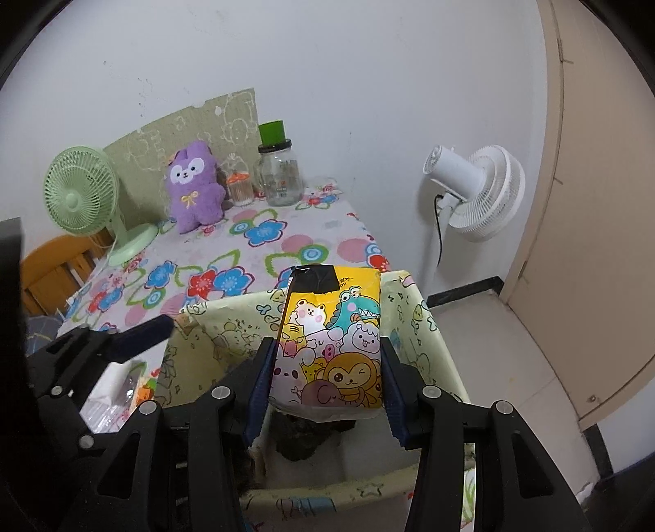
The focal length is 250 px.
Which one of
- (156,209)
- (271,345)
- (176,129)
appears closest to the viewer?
(271,345)

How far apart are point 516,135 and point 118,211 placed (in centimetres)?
129.5

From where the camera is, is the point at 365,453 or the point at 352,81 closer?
the point at 365,453

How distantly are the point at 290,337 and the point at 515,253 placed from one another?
1329 millimetres

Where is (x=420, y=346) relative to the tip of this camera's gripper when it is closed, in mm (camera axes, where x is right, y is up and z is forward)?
(65, -9, 34)

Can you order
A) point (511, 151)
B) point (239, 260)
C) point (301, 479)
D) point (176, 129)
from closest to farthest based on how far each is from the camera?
point (301, 479) < point (239, 260) < point (176, 129) < point (511, 151)

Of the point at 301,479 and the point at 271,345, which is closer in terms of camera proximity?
the point at 271,345

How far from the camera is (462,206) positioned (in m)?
0.59

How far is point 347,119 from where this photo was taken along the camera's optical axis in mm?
557

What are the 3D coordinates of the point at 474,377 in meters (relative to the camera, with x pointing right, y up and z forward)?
(0.649, -0.422, 0.904)

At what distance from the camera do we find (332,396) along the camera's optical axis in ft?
0.31

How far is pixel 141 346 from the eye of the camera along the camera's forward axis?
0.13 metres

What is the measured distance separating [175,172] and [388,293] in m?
0.56

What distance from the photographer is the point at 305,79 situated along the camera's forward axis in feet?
1.54

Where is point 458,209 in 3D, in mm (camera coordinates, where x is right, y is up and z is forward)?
(365, 195, 606)

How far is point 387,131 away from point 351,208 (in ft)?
1.00

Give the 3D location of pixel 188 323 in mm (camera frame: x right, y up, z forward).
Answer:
(-115, -36, 188)

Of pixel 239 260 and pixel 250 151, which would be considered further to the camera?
pixel 250 151

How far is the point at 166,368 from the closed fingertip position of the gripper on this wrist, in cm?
12.1

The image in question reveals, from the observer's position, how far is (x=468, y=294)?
47.29 inches

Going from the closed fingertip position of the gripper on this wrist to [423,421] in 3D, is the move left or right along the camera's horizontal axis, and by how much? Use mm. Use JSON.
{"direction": "right", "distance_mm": 30}

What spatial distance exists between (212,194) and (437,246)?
796 millimetres

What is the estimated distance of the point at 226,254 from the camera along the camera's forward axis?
0.42m

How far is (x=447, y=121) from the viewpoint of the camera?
583mm

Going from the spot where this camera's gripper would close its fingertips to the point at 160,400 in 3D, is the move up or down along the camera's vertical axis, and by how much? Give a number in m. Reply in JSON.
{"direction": "down", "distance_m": 0.045}

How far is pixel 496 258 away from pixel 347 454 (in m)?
1.21

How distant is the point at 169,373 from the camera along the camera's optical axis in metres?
0.15
